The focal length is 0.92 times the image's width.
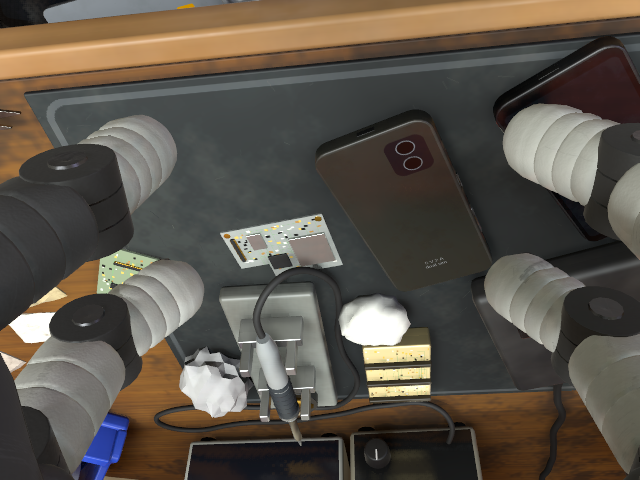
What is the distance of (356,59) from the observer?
256 millimetres

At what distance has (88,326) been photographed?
123 millimetres

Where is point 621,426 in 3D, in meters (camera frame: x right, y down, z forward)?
(0.052, 0.032, 0.102)

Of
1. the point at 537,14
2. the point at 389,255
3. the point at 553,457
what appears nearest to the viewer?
the point at 537,14

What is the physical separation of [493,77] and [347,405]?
325 millimetres

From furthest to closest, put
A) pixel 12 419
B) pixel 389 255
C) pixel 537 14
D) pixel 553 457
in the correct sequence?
1. pixel 553 457
2. pixel 389 255
3. pixel 537 14
4. pixel 12 419

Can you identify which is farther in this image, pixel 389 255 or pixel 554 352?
pixel 389 255

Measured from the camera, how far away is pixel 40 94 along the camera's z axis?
0.27m

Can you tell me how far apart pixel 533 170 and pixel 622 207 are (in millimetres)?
24

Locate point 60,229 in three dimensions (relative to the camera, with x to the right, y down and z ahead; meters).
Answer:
(-0.041, -0.002, 0.093)

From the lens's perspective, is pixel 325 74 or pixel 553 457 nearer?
pixel 325 74

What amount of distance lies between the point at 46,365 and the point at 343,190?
20.3 centimetres

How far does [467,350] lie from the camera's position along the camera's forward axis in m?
0.43

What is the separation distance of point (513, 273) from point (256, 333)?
0.26m

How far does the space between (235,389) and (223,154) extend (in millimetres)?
204

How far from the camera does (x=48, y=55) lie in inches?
10.13

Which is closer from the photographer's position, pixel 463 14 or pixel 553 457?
pixel 463 14

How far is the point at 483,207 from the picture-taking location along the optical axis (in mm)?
319

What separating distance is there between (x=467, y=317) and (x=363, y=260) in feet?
0.30

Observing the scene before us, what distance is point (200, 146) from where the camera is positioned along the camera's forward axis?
0.29 m

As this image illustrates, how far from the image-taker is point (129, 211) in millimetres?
112

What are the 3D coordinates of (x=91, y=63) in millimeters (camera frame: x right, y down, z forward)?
(-100, -77, 260)

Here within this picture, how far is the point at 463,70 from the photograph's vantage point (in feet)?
0.84
